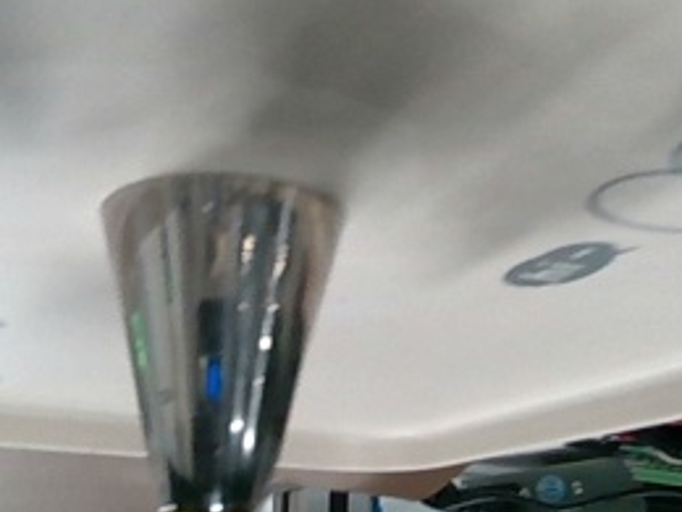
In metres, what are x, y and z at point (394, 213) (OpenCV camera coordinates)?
(0.009, -0.007, 0.170)

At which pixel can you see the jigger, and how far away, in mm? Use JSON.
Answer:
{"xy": [219, 340], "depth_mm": 157}

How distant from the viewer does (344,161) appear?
149mm

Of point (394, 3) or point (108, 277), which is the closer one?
point (394, 3)

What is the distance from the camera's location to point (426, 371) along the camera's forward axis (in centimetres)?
28.1

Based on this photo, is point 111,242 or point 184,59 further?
point 111,242

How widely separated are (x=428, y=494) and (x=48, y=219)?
0.320 meters

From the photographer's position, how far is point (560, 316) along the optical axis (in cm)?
22.8

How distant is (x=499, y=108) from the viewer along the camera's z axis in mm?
134

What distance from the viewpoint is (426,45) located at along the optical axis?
0.119 m

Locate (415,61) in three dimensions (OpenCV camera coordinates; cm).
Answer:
(0.9, -2.4, 12.2)

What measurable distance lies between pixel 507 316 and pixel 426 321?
1.8 cm

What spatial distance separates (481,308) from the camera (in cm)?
22.2

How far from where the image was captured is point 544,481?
49.4 cm

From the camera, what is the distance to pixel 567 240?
7.13 inches

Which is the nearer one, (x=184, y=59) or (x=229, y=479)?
(x=184, y=59)

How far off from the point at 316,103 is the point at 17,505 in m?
0.621

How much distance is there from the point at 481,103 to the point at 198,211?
4.9cm
